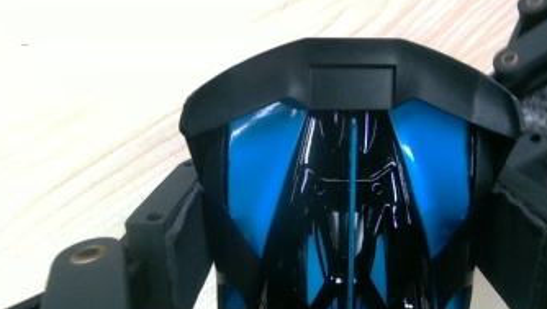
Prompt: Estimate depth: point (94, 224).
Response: Roughly 19.1 centimeters from the viewpoint.

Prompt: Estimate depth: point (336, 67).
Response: Roughly 6.8 centimeters from the viewpoint.

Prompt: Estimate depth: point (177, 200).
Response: Roughly 7.1 centimeters from the viewpoint.

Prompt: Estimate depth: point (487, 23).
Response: Roughly 27.4 centimeters from the viewpoint.

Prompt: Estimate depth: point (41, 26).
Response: Roughly 24.3 centimeters from the viewpoint.

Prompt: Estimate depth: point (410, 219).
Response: Roughly 6.9 centimeters from the viewpoint.

